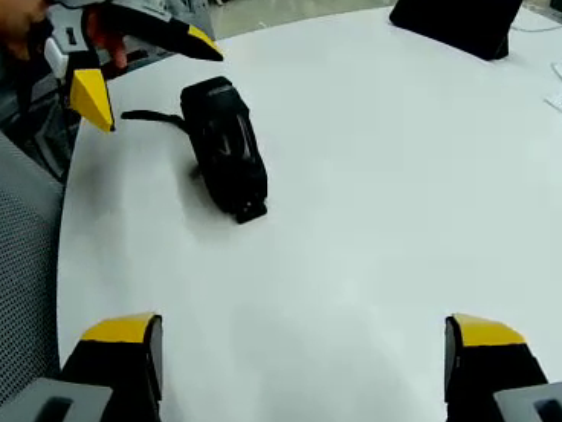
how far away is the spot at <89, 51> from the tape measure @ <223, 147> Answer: about 0.126 m
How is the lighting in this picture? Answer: It's very bright, with the pale surface looking washed out in places.
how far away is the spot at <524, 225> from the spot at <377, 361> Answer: about 0.156 m
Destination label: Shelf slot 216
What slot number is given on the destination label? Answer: The label gives slot number 216.
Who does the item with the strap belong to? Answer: The photo can't tell.
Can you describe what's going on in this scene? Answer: A black object with a strap or tail lies on a white table, with a yellow-tipped gripper reaching in near it at the upper left. Two more yellow-and-black fingertips show at the bottom corners, and another dark object sits near the far edge of the table. Grey mesh is visible along the left side.
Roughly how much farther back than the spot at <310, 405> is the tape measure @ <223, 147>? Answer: about 0.063 m
